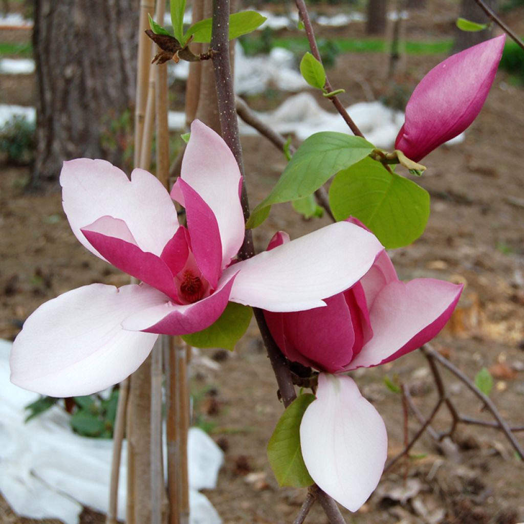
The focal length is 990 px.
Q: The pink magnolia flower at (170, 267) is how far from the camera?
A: 54.4 centimeters
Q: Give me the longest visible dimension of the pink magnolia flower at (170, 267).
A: 19.1 centimeters
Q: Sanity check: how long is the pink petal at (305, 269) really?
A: 8.3 centimeters
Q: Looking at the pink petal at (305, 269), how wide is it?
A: 3.7 centimeters
